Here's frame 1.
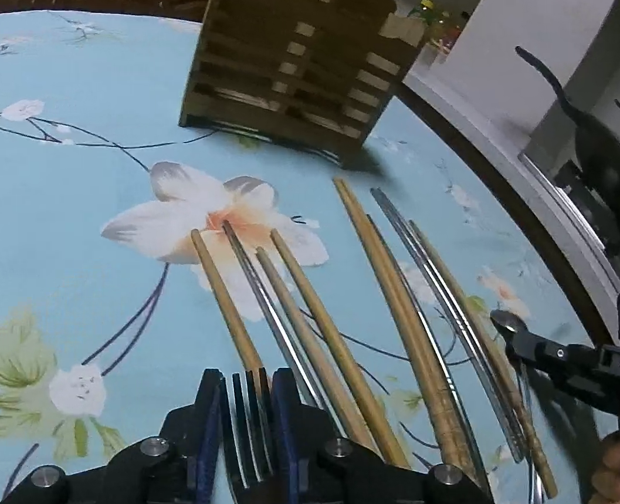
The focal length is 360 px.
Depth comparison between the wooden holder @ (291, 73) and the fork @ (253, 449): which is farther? The wooden holder.
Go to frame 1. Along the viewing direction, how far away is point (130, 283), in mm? Approx. 132 millimetres.
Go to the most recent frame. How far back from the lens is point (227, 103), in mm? Approx. 232 millimetres.
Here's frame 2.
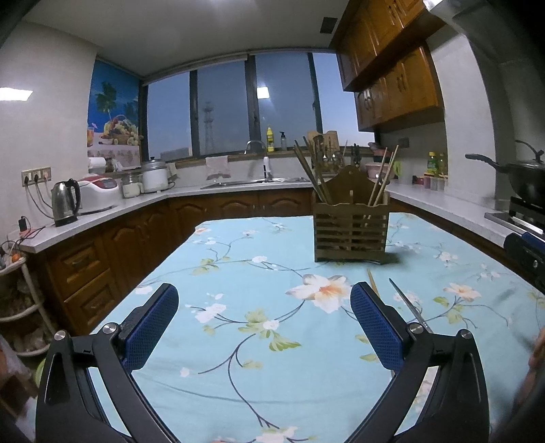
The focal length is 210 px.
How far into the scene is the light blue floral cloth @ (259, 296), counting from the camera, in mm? Approx. 302 millimetres.
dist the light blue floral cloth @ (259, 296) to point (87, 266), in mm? Approx. 901 millimetres.
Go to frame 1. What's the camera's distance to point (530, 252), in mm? Approx. 417 millimetres.
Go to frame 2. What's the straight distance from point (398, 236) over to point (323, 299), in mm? Approx. 340 millimetres.
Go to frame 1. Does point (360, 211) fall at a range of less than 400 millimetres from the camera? Yes.
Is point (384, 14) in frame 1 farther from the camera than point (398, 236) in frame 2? No.
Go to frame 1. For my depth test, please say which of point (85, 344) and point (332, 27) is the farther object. Point (332, 27).
